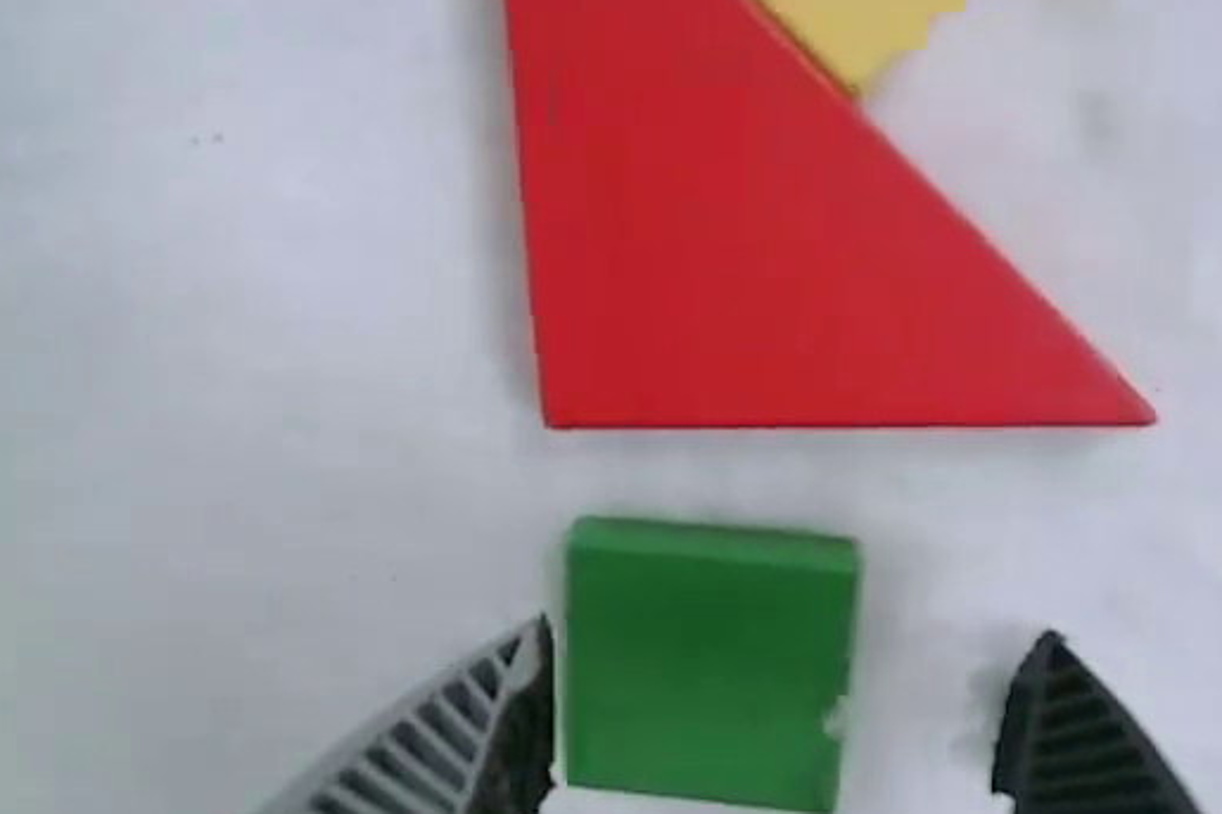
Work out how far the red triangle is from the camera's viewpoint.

From the viewpoint of this photo, the red triangle is 11.2 centimeters away.

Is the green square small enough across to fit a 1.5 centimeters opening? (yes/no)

no

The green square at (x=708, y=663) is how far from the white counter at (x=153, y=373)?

The real-world distance between the white counter and the green square is approximately 7.7 centimeters.

